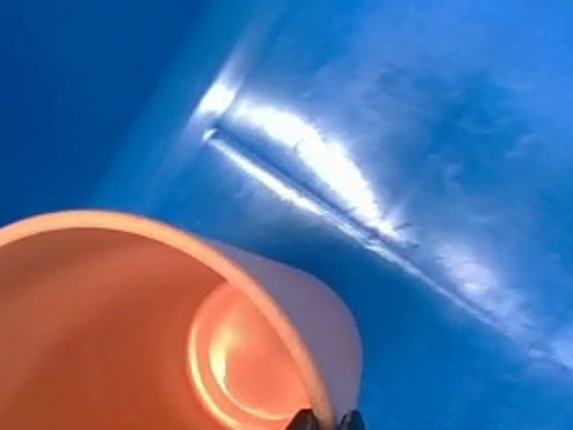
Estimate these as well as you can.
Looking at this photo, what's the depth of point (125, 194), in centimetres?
about 29.7 centimetres
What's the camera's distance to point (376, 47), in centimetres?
about 28.8 centimetres
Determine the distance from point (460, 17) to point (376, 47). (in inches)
about 1.2 inches
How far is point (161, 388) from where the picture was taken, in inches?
about 8.3 inches
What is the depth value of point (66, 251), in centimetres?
about 16.2 centimetres
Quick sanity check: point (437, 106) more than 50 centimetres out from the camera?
no
